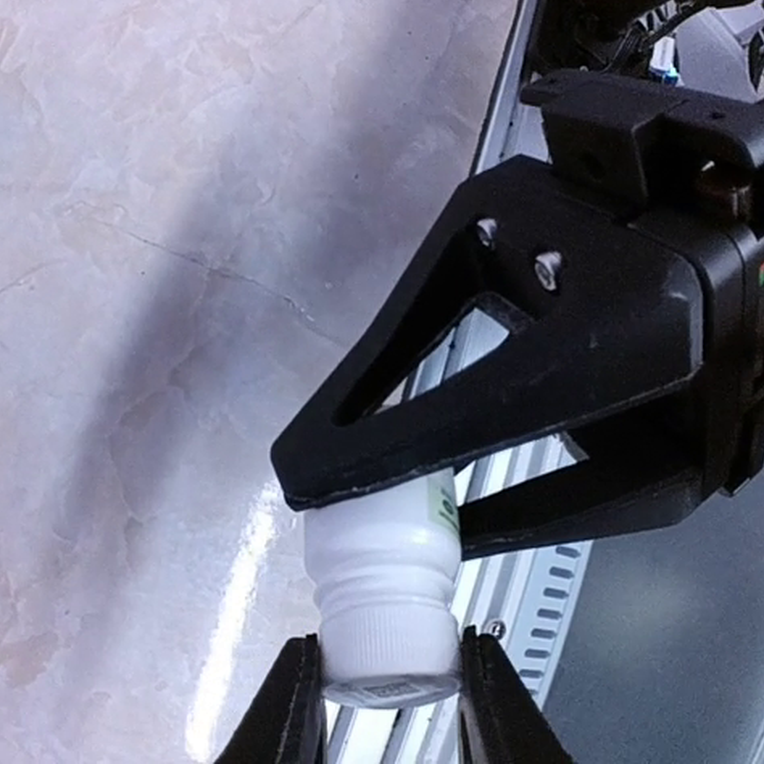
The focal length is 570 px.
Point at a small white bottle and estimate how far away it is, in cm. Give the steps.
Position in the image: (382, 550)
Opposite edges: (317, 603), (453, 585)
Apparent size = sqrt((453 - 317)**2 + (603 - 585)**2) = 137 px
Actual size ~ 2.4 cm
Depth = focal length * actual size / apparent size = 570 * 2.4 / 137 = 10.0 cm
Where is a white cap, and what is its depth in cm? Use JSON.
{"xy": [389, 655], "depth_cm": 8.0}
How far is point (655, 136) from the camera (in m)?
0.08
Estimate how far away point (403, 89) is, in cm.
25.1
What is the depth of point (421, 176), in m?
0.25
